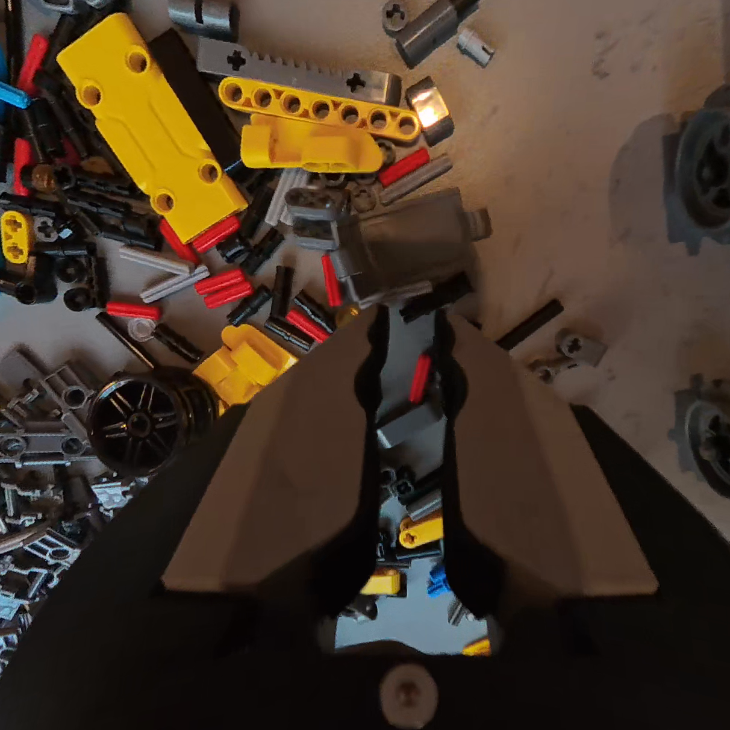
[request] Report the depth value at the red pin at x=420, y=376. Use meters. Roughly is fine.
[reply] 0.16
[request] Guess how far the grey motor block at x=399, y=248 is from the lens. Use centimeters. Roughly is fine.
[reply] 15
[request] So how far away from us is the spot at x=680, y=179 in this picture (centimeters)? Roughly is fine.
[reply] 13
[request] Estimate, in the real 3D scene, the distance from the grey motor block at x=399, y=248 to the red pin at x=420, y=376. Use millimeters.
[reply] 41
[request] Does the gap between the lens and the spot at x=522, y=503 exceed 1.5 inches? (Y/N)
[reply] Y.
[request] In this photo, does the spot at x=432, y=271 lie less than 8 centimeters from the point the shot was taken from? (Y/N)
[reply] N.
